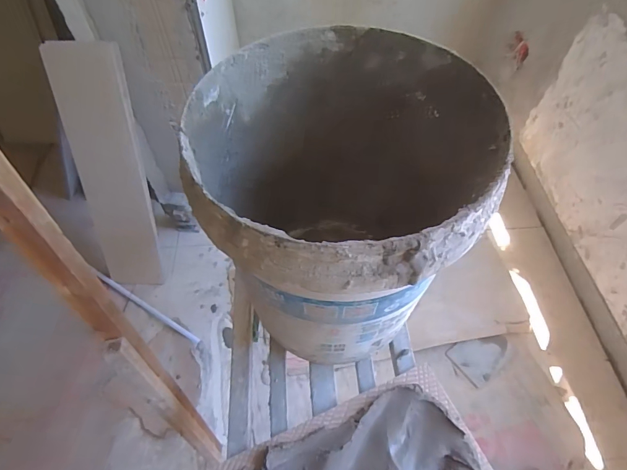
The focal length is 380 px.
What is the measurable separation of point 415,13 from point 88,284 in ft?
5.36

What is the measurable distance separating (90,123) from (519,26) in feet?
5.08

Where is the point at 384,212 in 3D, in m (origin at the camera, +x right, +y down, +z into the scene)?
(0.126, -0.041, 0.683)

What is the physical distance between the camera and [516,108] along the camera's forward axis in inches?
60.85

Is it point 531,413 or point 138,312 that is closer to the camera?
point 531,413

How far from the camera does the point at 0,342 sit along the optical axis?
4.427ft

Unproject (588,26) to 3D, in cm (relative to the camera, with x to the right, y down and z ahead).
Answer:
(81.5, -62.2, 116.3)

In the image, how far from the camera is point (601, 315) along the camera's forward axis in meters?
1.23

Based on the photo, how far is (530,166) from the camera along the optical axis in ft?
4.85

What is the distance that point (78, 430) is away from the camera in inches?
42.40

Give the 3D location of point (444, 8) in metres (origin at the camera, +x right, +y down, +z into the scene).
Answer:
(0.512, -0.890, 1.511)

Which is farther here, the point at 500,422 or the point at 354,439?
the point at 500,422

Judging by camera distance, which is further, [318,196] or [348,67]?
[318,196]

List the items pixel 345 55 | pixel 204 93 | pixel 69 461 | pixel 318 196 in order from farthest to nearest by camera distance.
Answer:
pixel 69 461
pixel 318 196
pixel 345 55
pixel 204 93

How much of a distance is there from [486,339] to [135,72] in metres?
1.33

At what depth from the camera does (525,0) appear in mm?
1386

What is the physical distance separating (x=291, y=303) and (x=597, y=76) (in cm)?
126.5

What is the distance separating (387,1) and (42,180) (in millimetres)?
1678

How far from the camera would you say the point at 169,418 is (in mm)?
644

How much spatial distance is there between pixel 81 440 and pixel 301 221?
0.96 meters

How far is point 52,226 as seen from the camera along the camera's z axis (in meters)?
0.34

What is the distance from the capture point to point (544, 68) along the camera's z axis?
55.09 inches

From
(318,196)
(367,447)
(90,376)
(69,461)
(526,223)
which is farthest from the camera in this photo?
(526,223)
